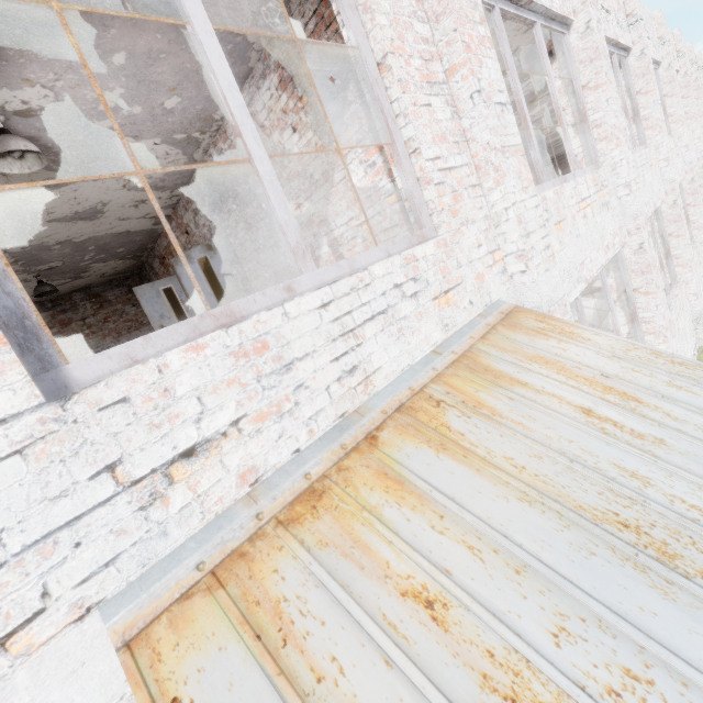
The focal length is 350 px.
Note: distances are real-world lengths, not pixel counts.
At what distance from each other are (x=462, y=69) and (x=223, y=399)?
3.13 meters

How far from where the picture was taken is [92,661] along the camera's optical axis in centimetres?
117

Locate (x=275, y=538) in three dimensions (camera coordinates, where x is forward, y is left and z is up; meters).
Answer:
(1.38, 0.30, -0.73)

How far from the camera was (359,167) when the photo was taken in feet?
11.5

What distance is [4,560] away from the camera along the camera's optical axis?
107 centimetres

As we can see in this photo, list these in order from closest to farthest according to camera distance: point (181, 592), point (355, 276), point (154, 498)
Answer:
point (181, 592) → point (154, 498) → point (355, 276)

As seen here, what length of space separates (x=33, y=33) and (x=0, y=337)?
2.99 metres

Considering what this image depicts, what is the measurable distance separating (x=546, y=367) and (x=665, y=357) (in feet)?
2.77

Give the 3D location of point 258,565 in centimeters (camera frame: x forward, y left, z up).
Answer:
(130, 34, -79)

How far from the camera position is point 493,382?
2148mm

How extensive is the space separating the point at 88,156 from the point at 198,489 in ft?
15.6

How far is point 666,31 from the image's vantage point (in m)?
10.6

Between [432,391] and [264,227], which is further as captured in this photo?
[264,227]

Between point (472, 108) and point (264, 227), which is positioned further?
point (264, 227)

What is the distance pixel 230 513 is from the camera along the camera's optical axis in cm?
147

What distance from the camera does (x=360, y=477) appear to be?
1605mm

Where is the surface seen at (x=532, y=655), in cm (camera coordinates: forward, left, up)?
(108, -56, -93)

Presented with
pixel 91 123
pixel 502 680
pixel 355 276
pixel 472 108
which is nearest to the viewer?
pixel 502 680

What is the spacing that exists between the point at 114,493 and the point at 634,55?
1253 centimetres

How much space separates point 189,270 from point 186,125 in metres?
2.35

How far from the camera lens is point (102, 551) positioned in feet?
3.99

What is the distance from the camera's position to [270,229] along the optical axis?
16.3 ft

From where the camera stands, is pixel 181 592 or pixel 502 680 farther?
pixel 181 592
